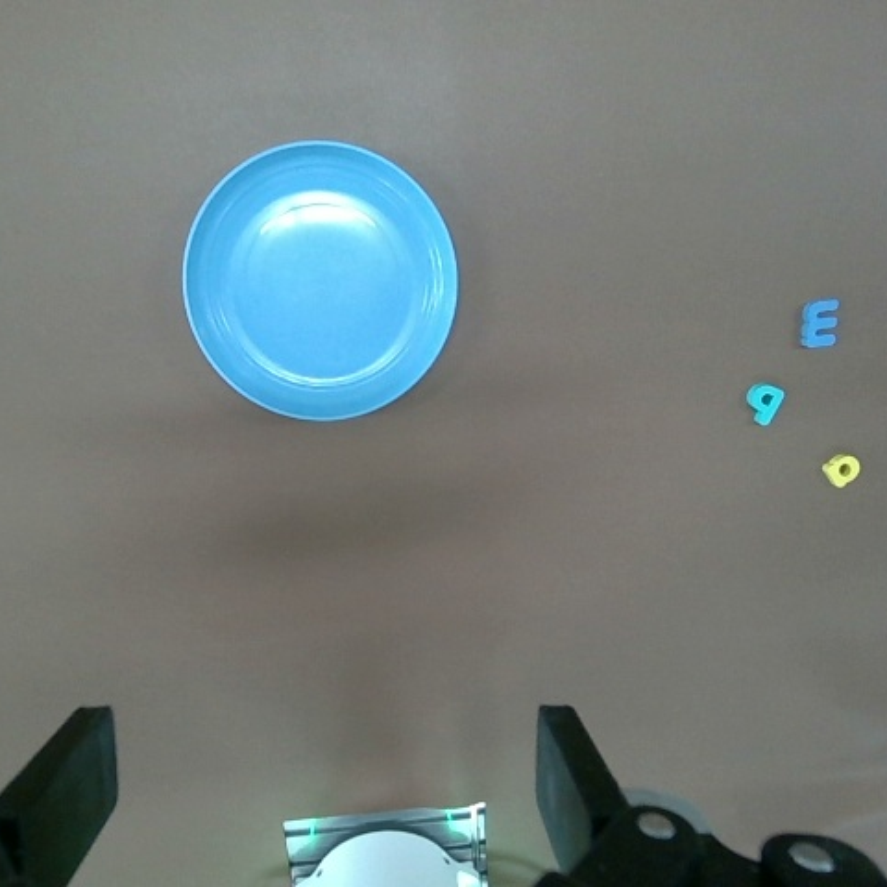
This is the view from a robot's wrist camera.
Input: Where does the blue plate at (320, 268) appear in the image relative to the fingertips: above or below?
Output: above
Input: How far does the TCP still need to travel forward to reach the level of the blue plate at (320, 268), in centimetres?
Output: 38.0 cm
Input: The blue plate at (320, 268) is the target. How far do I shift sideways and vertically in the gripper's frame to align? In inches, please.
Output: 1.2 in to the left / 6.5 in up
